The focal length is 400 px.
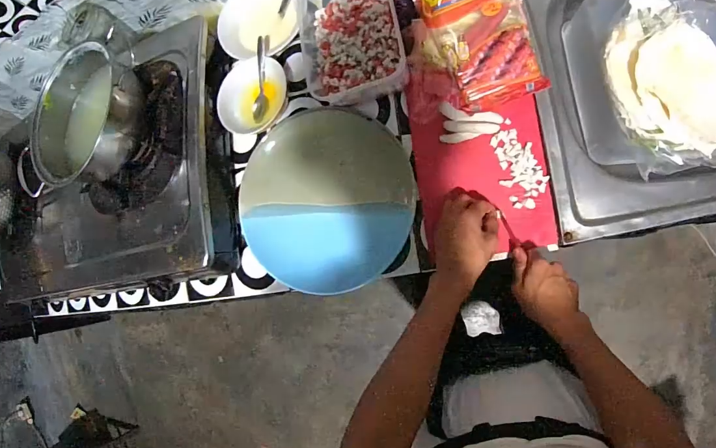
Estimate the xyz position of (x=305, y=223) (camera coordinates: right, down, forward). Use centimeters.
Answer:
(-7.5, -0.1, 56.7)

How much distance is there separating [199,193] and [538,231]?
1.529 feet

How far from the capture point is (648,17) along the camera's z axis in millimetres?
418

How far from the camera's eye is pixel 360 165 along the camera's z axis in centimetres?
54.0

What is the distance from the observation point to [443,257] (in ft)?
1.532

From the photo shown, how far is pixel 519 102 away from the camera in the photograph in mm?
515

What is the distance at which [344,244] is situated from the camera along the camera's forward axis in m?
0.554

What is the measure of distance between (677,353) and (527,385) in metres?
1.220

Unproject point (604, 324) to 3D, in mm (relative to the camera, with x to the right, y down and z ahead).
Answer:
(798, 344, 1115)

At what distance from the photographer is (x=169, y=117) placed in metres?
0.522

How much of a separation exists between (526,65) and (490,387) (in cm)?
42.8

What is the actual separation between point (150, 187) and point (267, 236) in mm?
194

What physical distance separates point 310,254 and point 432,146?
231 millimetres

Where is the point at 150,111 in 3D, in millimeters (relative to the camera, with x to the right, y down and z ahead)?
(-323, -162, 529)

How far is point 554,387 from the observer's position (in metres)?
0.398

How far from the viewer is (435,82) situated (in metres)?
0.533

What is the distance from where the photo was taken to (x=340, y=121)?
0.549 meters
